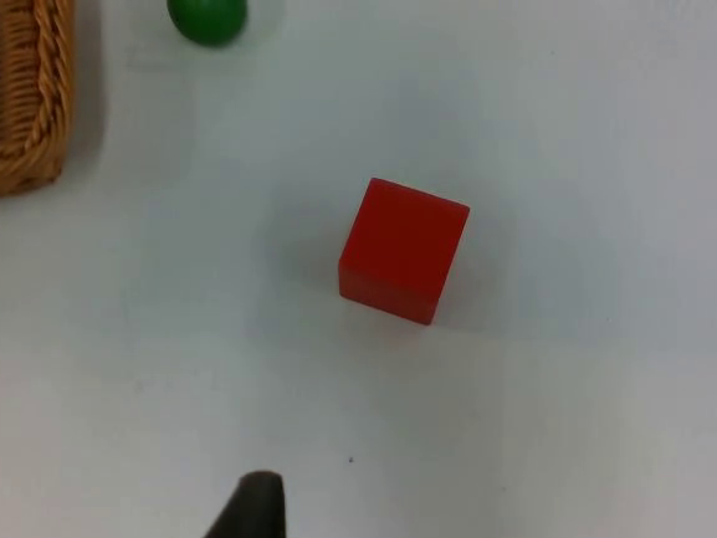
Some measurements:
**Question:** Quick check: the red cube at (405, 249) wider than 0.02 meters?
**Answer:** yes

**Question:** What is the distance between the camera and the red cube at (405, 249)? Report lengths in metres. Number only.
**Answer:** 0.344

